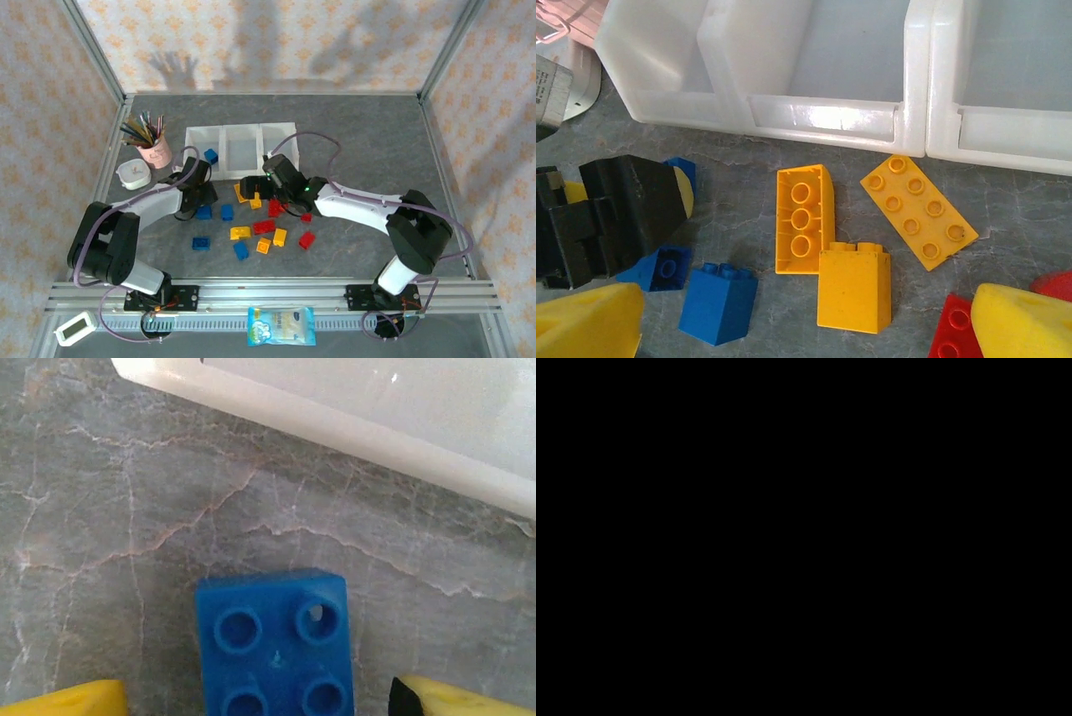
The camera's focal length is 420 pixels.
**Alignment to the blue brick located at (275, 656), two components please: lateral and vertical. No need to be exact.**
Right by 4 millimetres, up by 15 millimetres

